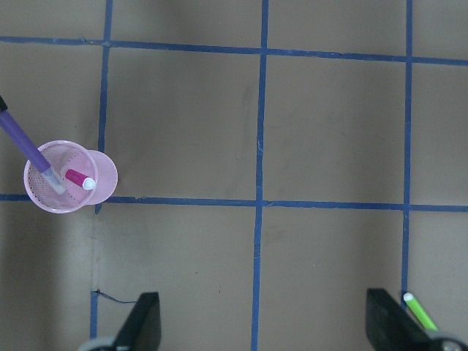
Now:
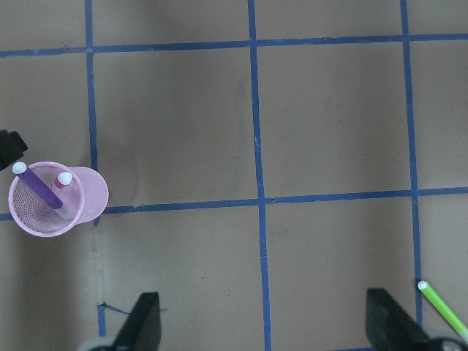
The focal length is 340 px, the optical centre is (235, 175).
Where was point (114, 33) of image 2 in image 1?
[131, 29]
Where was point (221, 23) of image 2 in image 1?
[234, 29]
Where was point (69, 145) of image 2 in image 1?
[78, 133]
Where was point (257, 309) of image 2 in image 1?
[246, 308]
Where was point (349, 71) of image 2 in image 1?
[353, 86]
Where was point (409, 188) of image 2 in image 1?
[401, 202]
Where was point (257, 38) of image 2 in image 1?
[268, 47]
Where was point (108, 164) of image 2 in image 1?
[114, 155]
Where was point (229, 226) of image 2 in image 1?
[226, 224]
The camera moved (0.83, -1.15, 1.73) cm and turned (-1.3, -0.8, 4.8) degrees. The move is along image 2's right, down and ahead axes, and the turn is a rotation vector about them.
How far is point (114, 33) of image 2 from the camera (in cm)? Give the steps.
Same point in image 1: (131, 29)
Lens distortion: small
With the camera's turn undone = (131, 29) rotated by (1.3, 0.8, -4.8) degrees = (123, 30)
Parallax in x = 123 - 114 = 9 px, too small to triangulate
Depth: about 50.5 cm
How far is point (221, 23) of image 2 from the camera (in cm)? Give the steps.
Same point in image 1: (234, 29)
Lens distortion: small
With the camera's turn undone = (234, 29) rotated by (1.3, 0.8, -4.8) degrees = (226, 20)
Parallax in x = 226 - 221 = 5 px, too small to triangulate
Depth: about 51.3 cm
